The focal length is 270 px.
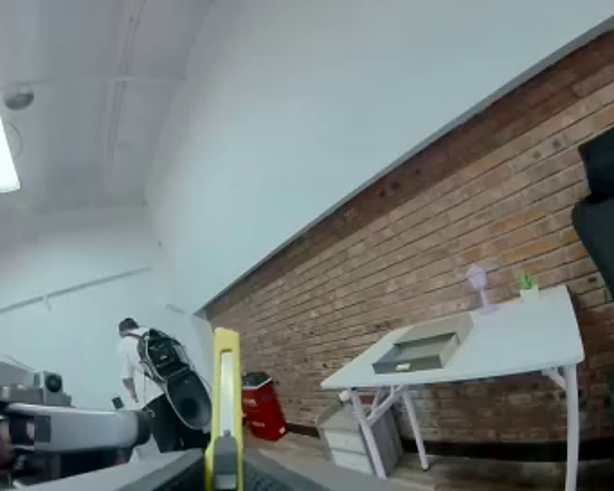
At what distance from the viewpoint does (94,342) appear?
1.887 meters

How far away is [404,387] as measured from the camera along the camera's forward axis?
1178 mm

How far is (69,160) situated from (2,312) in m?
1.580

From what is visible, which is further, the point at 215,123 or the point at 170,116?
the point at 170,116

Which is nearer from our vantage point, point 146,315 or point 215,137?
point 215,137

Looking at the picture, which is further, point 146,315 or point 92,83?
point 146,315

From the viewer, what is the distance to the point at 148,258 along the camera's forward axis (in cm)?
262.3

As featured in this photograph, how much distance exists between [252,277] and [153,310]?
1.244 meters

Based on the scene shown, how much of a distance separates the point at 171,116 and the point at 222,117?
772 mm

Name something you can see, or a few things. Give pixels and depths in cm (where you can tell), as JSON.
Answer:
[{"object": "yellow utility knife", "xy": [222, 427], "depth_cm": 9.4}, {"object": "box", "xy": [424, 351]}]

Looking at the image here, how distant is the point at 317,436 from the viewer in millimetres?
1777

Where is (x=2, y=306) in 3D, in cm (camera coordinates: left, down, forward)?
(270.4, 40.5, 144.0)

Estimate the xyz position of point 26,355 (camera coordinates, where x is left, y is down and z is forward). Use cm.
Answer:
(242.3, 86.1, 142.3)

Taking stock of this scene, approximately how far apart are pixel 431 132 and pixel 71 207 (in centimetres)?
321.2

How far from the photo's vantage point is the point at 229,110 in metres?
1.708

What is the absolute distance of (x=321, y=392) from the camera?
173.3 centimetres

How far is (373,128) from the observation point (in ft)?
3.844

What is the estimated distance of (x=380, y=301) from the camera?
4.601 ft
